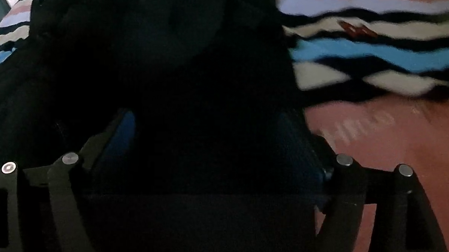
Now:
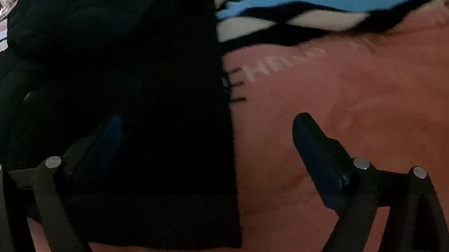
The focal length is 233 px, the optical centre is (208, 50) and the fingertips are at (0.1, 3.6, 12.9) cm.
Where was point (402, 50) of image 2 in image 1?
out of view
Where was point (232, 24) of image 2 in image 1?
[308, 70]
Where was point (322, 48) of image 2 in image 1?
[390, 114]
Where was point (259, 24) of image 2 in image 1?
[334, 76]
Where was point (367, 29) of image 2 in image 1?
[428, 96]
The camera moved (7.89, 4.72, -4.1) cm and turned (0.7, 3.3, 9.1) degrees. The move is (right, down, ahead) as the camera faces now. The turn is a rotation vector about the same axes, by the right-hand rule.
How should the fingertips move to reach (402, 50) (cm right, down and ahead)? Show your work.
In image 1: out of view, so can't triangulate
Depth ~ 21.8 cm
Right of the camera ~ 24.5 cm
Down from the camera ~ 0.1 cm
From the fingertips = (right, down, depth) - fingertips = (24.5, 0.1, 21.8) - (0.1, 3.6, 12.9) = (24.4, -3.5, 8.9) cm
Between the fingers? no
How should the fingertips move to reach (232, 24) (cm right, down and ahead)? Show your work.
In image 1: (308, 70)
Lens distortion: too large to triangulate
Depth ~ 32.7 cm
Right of the camera = (x - centre x) * depth / focal length = (232 - 208) * 32.7 / 233 = 3.4 cm
Down from the camera = (y - centre y) * depth / focal length = (24 - 50) * 32.7 / 233 = -3.6 cm
From the fingertips = (right, down, depth) - fingertips = (3.4, -3.6, 32.7) - (0.1, 3.6, 12.9) = (3.3, -7.2, 19.8) cm
Between the fingers? no
